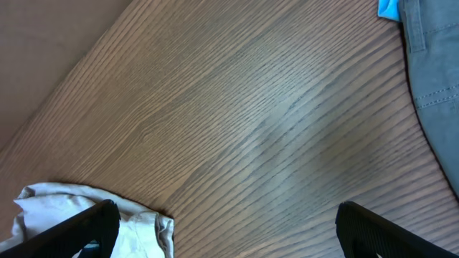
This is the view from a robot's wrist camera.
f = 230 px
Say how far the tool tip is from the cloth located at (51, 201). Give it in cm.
40.9 centimeters
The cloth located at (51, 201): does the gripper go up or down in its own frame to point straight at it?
down
